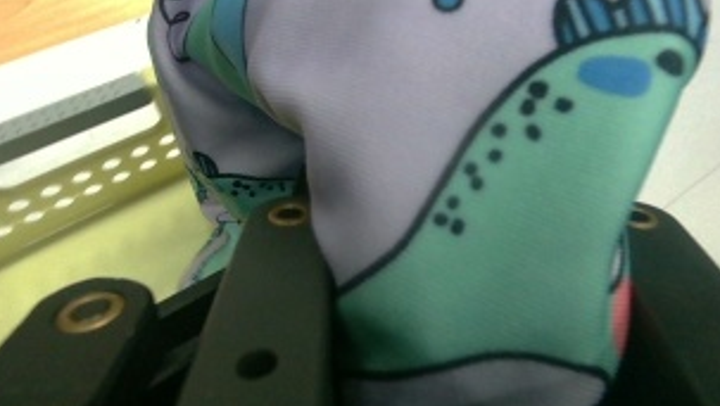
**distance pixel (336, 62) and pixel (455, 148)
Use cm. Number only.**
2.0

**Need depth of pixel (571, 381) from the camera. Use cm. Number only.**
6.1

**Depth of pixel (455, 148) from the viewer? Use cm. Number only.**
6.0

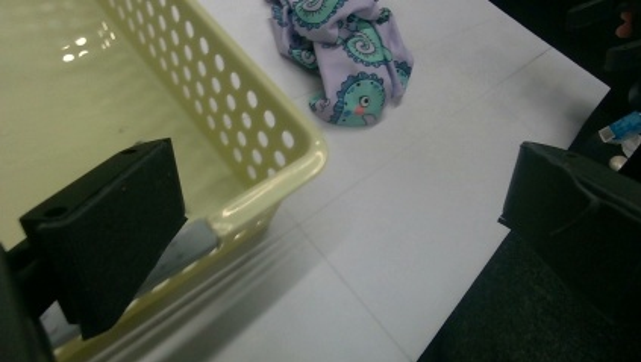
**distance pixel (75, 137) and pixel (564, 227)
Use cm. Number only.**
24.5

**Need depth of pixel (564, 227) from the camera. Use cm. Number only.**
7.2

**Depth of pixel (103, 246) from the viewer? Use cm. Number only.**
6.2

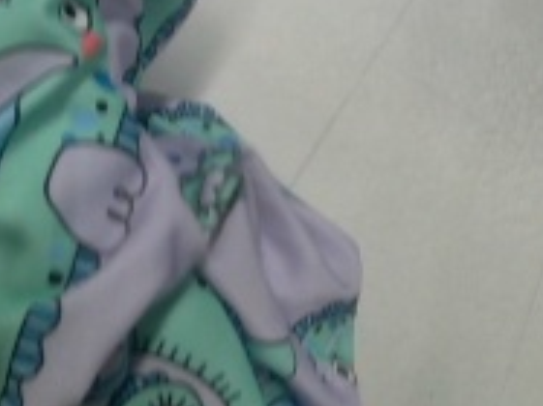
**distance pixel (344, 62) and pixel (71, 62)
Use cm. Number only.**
14.8

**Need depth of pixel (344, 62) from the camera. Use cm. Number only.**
25.1

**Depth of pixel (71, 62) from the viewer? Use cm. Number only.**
12.3

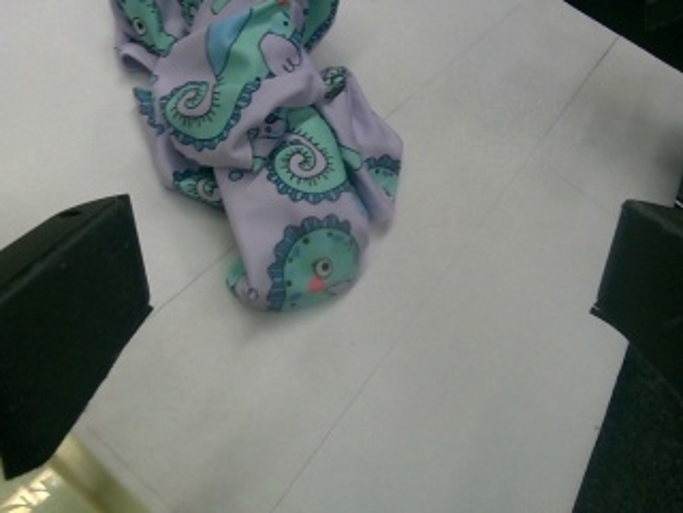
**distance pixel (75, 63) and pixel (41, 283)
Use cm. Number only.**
26.1

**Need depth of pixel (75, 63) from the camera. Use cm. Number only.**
26.7

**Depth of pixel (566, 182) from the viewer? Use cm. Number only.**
32.9

